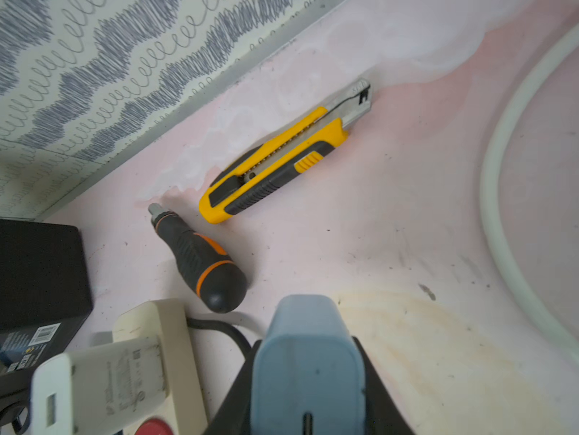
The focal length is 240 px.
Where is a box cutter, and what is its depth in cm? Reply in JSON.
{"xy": [285, 156], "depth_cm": 16.4}
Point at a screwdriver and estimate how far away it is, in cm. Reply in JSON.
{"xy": [210, 272], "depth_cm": 16.9}
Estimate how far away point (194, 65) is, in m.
0.254
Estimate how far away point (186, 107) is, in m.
0.292
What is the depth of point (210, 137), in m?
0.239
